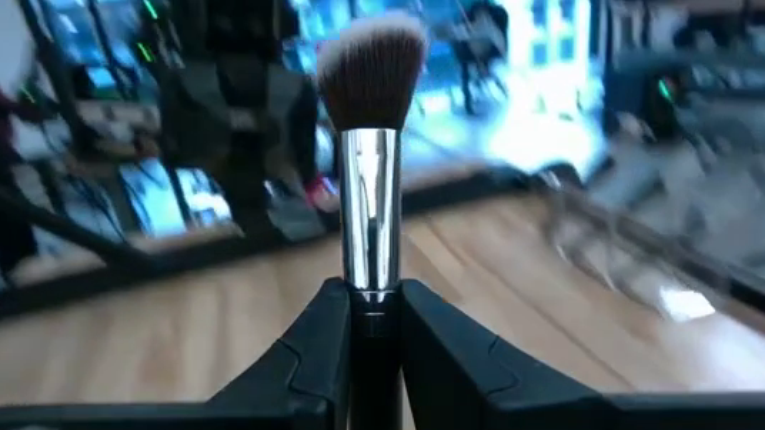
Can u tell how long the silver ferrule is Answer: Probably 3.6 centimetres.
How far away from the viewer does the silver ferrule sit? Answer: Roughly 9.8 centimetres.
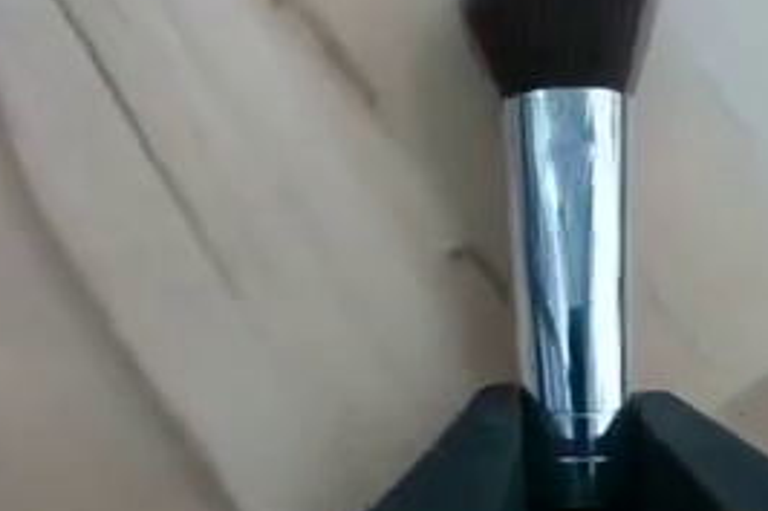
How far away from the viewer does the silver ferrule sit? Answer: Roughly 9.8 centimetres.
